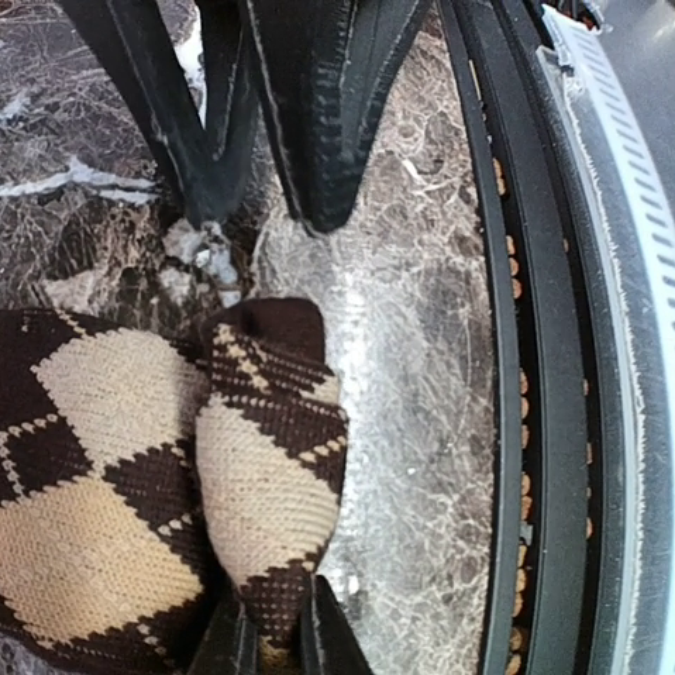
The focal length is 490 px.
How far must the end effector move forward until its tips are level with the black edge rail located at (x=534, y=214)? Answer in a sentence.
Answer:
For the fingertips to be even with the black edge rail located at (x=534, y=214), the arm must advance 4.2 in.
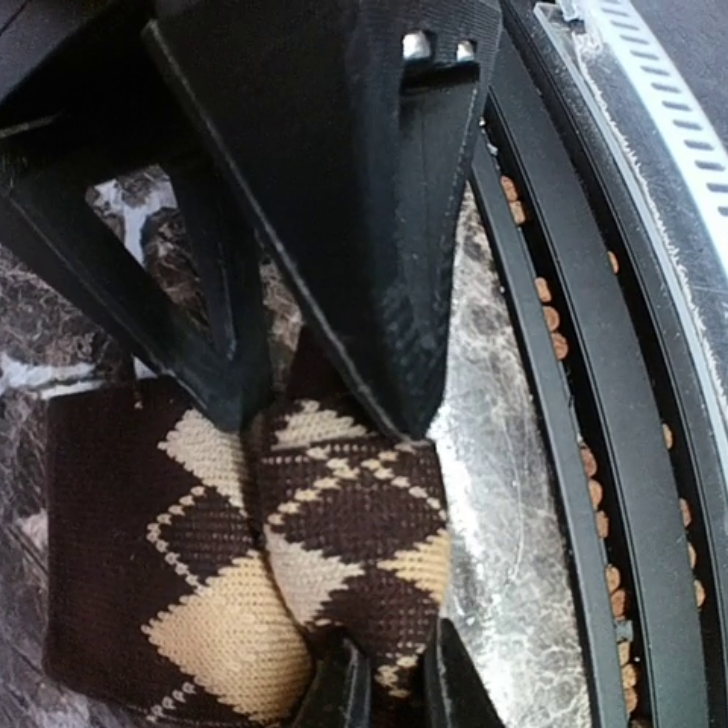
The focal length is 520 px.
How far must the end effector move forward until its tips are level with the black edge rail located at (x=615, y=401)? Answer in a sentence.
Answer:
For the fingertips to be even with the black edge rail located at (x=615, y=401), the arm must advance 2.3 in.
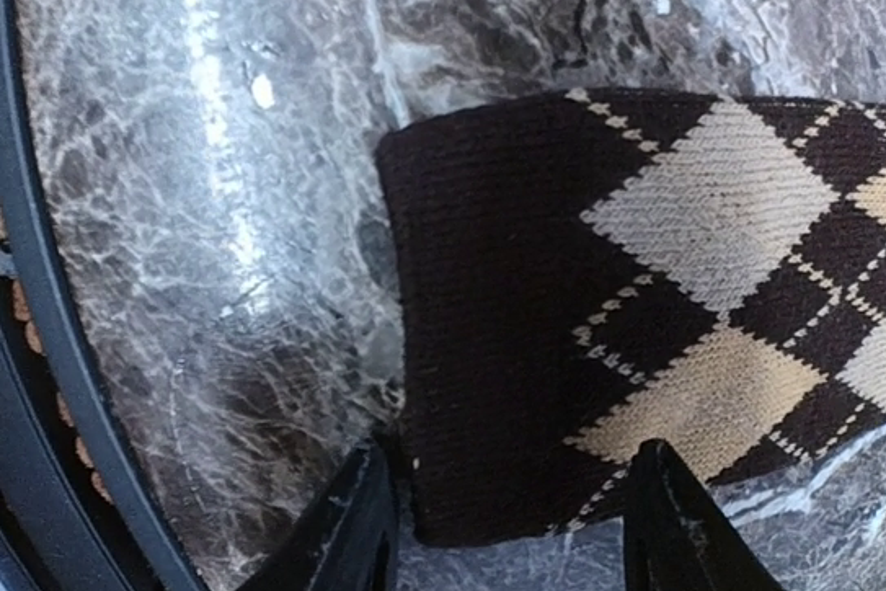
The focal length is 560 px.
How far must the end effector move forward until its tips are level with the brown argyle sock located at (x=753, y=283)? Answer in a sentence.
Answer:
For the fingertips to be even with the brown argyle sock located at (x=753, y=283), the arm must advance 1.0 in.
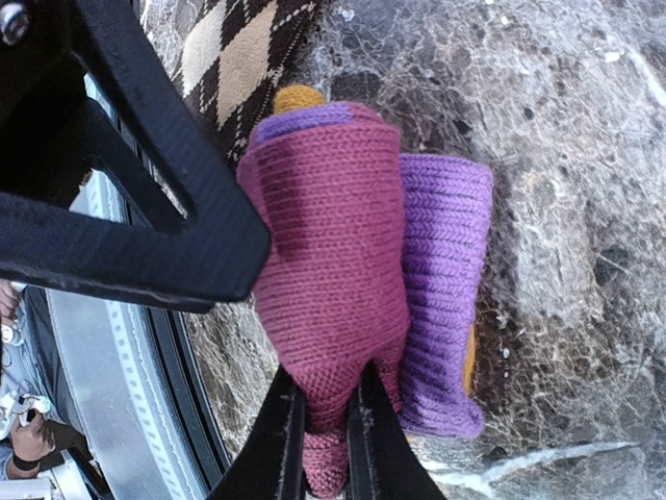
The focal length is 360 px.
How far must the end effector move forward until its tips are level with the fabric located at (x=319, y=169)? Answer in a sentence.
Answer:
For the fingertips to be even with the fabric located at (x=319, y=169), the arm must advance 0.5 in.
